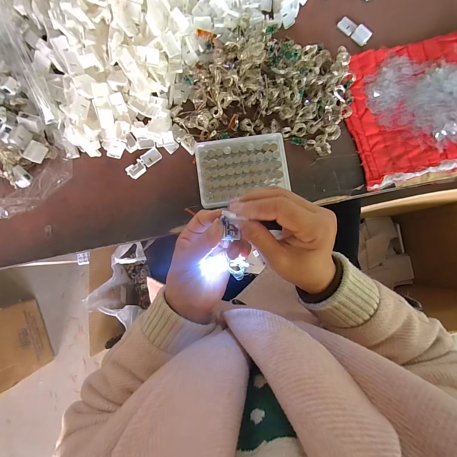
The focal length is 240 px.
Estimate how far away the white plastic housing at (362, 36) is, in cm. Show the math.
Endpoints: (367, 27), (355, 43)
Physical size ≈ 3.1 cm
Size in the image = √((367 - 355)² + (43 - 27)²) = 20 px
Distance from the camera = focal length × physical size / size in the image = 240 × 3.1 / 20 = 37.2 cm
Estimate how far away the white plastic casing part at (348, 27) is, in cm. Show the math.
Endpoints: (339, 20), (354, 32)
Physical size ≈ 3.0 cm
Size in the image = √((354 - 339)² + (32 - 20)²) = 19 px
Distance from the camera = focal length × physical size / size in the image = 240 × 3.0 / 19 = 37.9 cm
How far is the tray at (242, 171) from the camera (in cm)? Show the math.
Endpoints: (197, 177), (287, 163)
Physical size ≈ 13.5 cm
Size in the image = √((287 - 197)² + (177 - 163)²) = 91 px
Distance from the camera = focal length × physical size / size in the image = 240 × 13.5 / 91 = 35.6 cm
